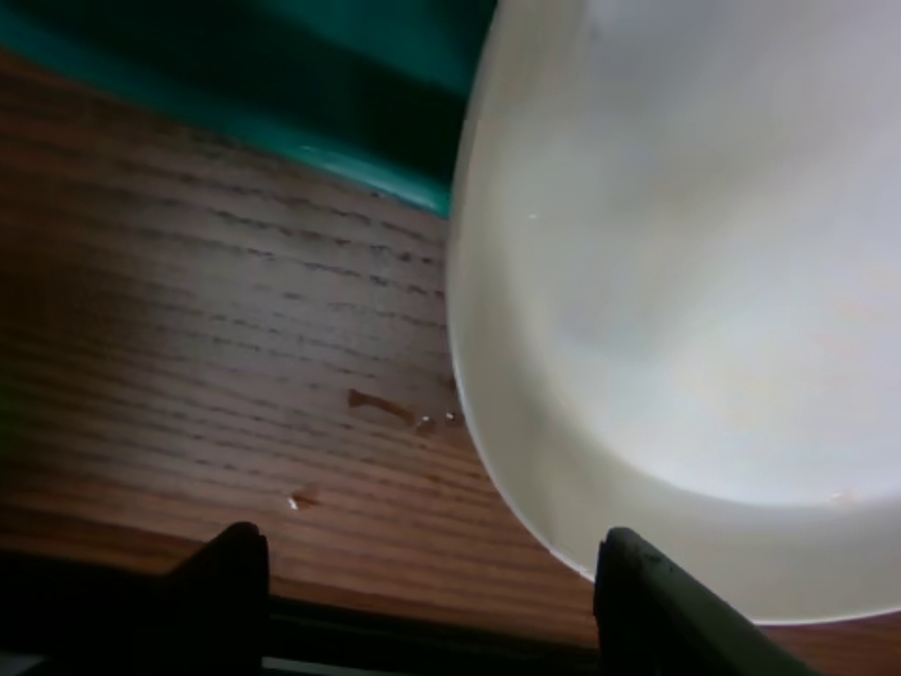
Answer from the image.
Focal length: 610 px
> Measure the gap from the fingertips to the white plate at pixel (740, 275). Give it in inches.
3.4 inches
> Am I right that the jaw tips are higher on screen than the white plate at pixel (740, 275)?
no
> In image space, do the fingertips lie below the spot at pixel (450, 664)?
no
